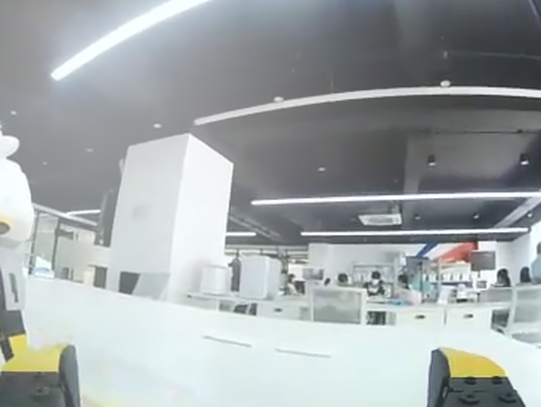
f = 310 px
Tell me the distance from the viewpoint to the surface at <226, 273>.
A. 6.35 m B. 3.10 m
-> B.
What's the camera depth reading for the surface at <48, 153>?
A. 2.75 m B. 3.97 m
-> B.
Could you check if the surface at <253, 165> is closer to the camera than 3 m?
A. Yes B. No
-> B.
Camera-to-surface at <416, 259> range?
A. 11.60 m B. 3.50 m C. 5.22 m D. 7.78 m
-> C.
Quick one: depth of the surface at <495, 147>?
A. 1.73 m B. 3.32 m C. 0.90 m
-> B.
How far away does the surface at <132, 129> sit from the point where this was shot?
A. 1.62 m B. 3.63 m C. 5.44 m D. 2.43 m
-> B.
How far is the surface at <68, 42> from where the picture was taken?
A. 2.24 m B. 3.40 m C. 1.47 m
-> A.
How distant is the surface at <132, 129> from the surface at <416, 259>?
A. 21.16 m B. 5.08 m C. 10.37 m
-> B.
